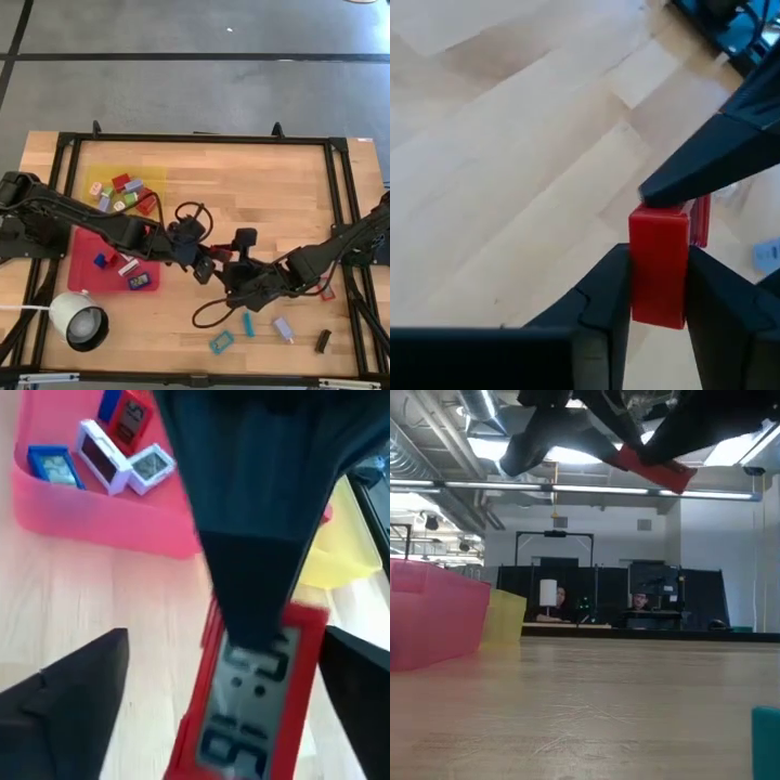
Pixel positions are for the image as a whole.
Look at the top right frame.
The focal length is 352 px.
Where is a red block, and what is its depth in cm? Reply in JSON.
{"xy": [659, 269], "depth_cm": 9.5}
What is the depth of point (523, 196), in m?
0.276
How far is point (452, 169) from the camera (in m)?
0.258
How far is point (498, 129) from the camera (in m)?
0.287
